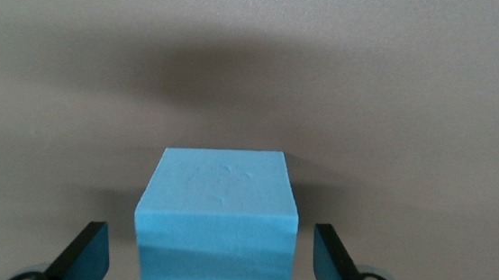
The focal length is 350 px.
1. tool tip to the blue block, distance please
~3.7 cm
